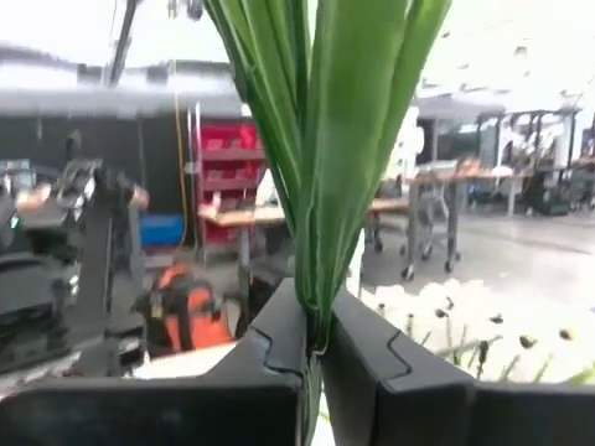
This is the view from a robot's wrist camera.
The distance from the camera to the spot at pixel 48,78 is 400.3 cm.
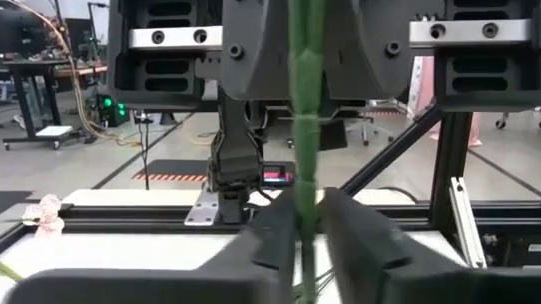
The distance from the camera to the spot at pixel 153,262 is 49.4 cm.
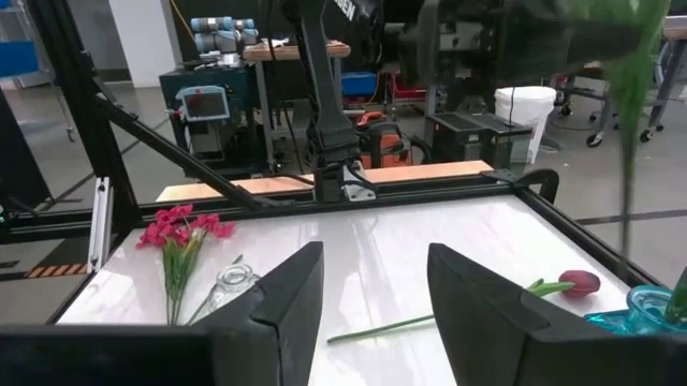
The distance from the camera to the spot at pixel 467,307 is 7.8 cm.
